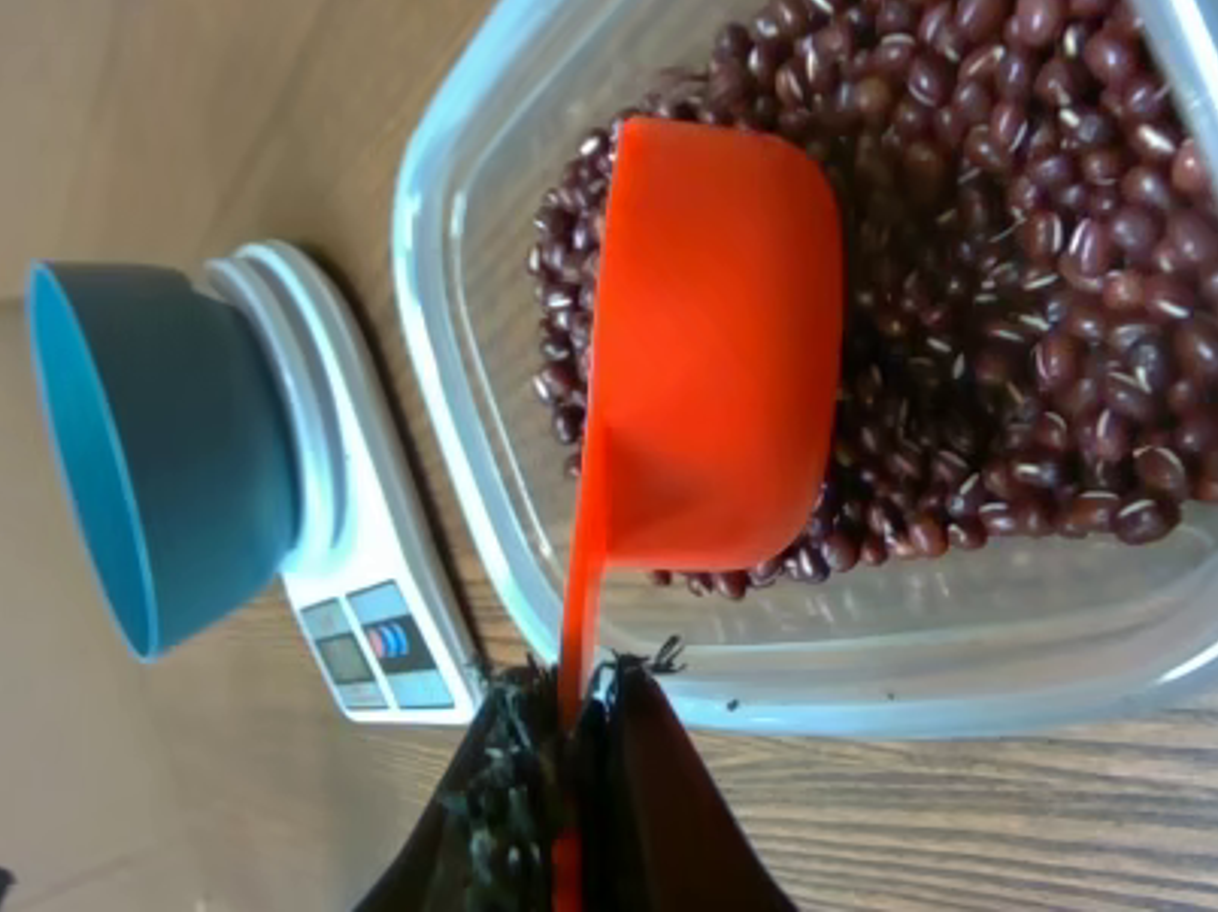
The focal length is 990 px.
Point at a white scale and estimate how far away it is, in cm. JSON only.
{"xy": [365, 589], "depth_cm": 40.6}
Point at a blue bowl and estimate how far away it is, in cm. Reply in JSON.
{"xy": [149, 368], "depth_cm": 34.4}
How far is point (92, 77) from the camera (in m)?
0.664
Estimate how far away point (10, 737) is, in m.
0.993
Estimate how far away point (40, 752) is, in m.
1.006
